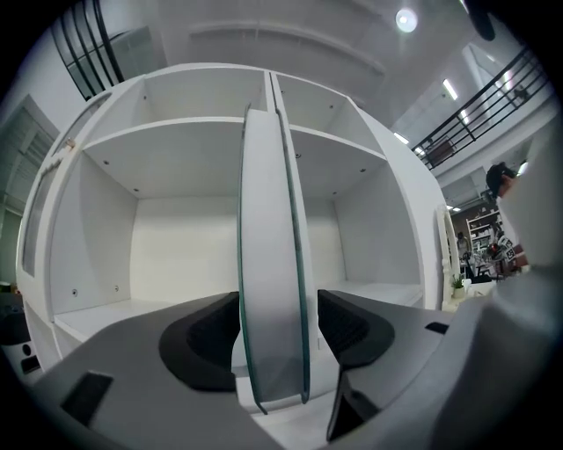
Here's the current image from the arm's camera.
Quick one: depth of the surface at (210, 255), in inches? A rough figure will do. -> I'd say 13 inches.
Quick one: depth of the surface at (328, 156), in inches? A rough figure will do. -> I'd say 10 inches.
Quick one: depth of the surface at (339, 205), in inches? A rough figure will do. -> I'd say 17 inches.
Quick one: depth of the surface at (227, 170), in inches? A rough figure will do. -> I'd say 10 inches.
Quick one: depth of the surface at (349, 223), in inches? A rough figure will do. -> I'd say 16 inches.
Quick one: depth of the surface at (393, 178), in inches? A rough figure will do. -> I'd say 10 inches.
